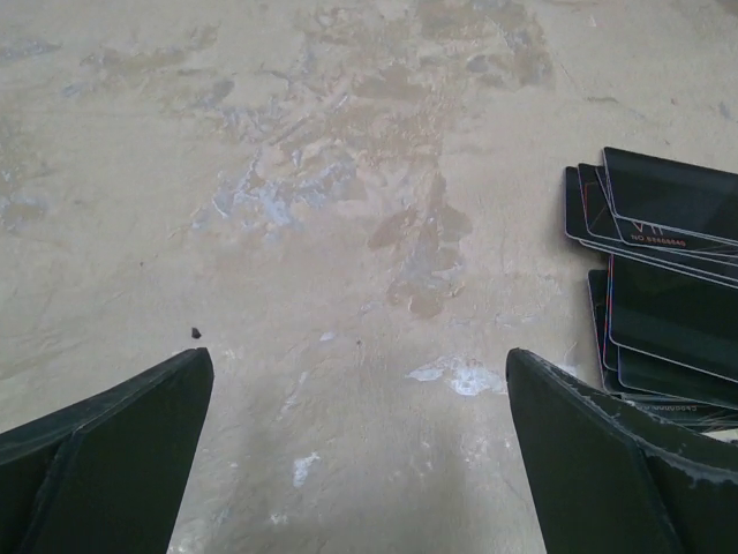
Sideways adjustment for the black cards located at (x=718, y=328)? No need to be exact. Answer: Centering the tool tip on the black cards located at (x=718, y=328) calls for a sideways translation of 14 centimeters to the right.
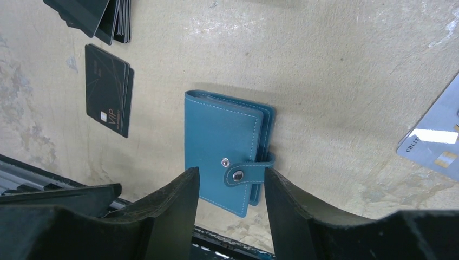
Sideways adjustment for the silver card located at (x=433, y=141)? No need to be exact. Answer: Centering the tool tip on the silver card located at (x=433, y=141) calls for a sideways translation of 14 centimeters to the right.
